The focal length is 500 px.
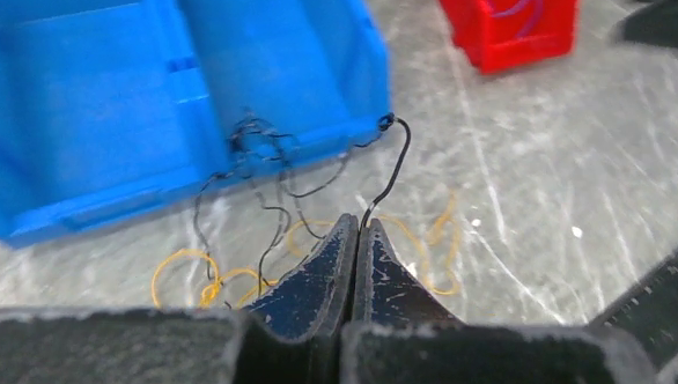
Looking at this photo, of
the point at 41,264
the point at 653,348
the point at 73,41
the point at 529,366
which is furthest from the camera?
the point at 73,41

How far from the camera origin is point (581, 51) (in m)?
0.564

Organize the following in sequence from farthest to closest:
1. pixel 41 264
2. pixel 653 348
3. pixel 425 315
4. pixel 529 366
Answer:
1. pixel 653 348
2. pixel 41 264
3. pixel 425 315
4. pixel 529 366

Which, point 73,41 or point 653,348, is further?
point 73,41

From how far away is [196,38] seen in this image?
19.61 inches

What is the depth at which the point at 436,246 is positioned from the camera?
0.456 metres

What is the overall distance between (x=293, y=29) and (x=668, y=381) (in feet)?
1.615

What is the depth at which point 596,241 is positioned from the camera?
478 mm

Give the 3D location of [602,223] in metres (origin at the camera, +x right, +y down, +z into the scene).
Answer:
(0.268, 0.033, 0.486)

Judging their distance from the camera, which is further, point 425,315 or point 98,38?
point 98,38

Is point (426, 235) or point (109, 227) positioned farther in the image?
point (426, 235)

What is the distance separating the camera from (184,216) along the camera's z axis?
0.438 metres

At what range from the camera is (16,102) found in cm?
44.9

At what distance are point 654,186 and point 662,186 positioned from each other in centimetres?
1.0

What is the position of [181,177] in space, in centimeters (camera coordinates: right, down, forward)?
(-11.9, -1.2, 39.2)

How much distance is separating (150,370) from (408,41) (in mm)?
540

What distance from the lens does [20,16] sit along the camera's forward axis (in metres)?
0.470

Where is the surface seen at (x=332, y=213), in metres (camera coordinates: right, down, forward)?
(-0.004, 0.019, 0.456)

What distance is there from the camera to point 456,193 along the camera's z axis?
0.477 m

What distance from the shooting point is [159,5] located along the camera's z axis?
37.8cm

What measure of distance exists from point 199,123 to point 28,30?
0.239m

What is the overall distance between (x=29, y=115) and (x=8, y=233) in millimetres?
133

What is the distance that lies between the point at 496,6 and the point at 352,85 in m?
0.237
